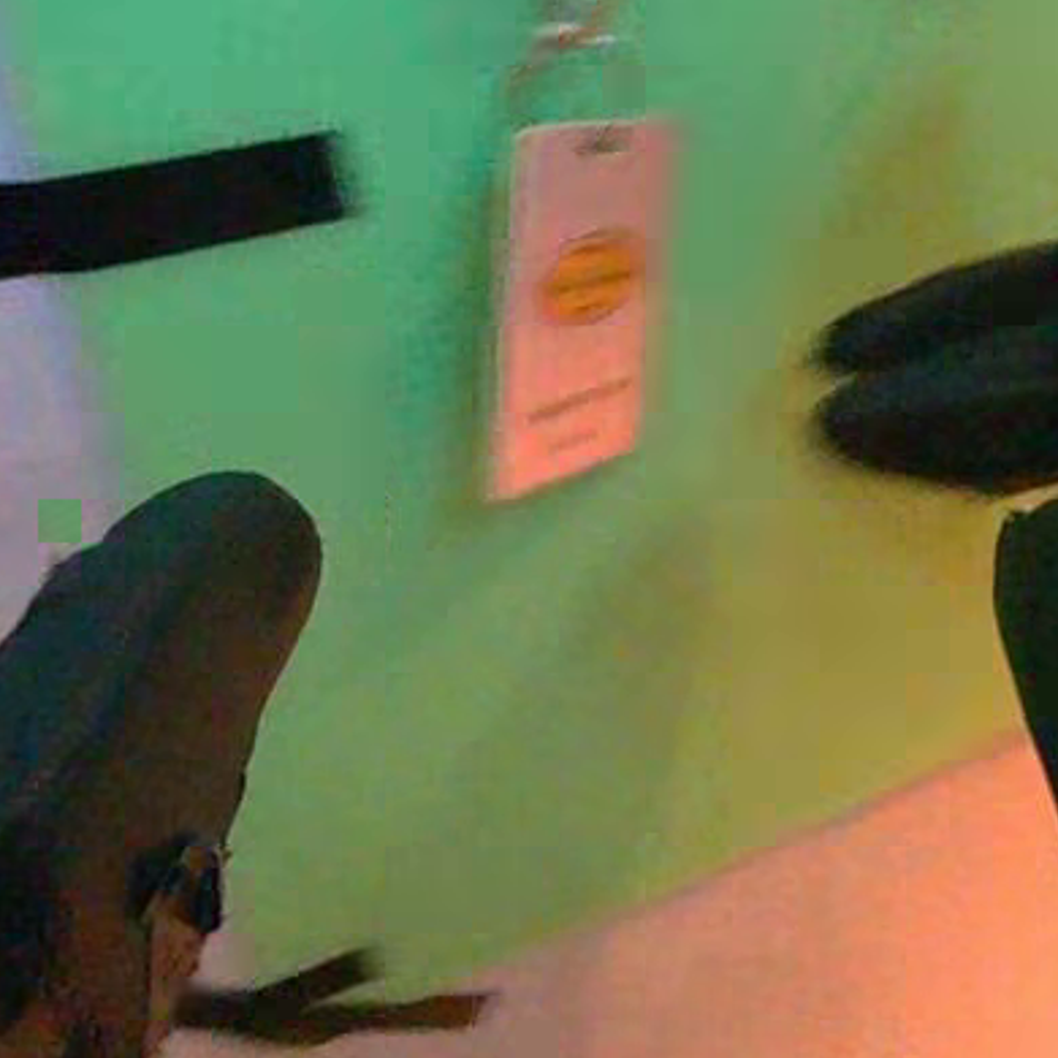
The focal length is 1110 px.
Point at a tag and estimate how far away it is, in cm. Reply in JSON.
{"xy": [592, 183], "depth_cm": 24.0}
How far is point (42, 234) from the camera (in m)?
0.201
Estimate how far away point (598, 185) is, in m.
0.240
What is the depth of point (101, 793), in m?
0.063
